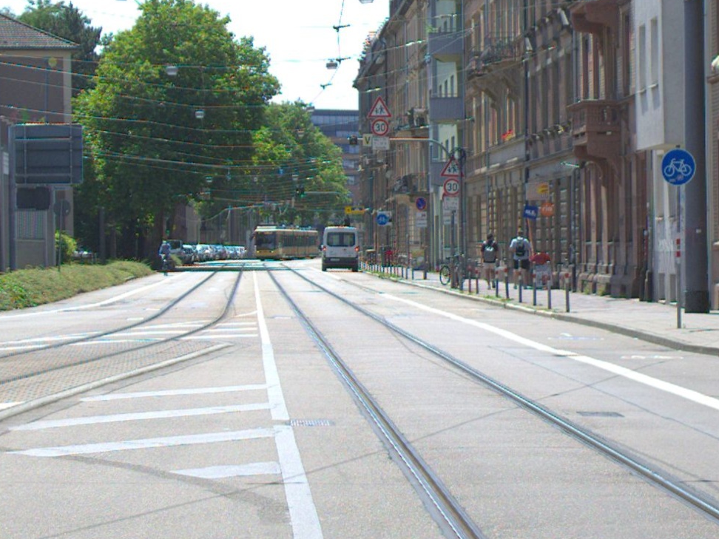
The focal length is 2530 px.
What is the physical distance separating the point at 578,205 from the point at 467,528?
63.8 meters

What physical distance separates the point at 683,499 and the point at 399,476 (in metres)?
2.13

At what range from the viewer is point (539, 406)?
2304cm

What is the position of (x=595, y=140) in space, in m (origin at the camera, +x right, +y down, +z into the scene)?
(6.10, -3.30, 65.46)

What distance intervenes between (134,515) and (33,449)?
179 inches

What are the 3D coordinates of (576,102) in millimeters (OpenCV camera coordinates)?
(6583, -5028, 76855)

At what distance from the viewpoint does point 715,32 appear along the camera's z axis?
4800 centimetres

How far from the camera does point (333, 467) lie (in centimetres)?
1689

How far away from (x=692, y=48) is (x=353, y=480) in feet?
123

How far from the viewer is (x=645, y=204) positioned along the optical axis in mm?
62984

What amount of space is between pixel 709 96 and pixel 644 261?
50.6ft

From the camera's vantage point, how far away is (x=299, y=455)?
58.6ft

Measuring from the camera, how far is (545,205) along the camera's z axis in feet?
257

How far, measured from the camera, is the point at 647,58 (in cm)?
6255

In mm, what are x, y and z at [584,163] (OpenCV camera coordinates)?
(6088, -2843, 68654)

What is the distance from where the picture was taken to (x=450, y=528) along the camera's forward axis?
13382 millimetres

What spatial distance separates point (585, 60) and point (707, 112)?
2575 centimetres

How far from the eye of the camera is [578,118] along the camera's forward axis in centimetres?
7679
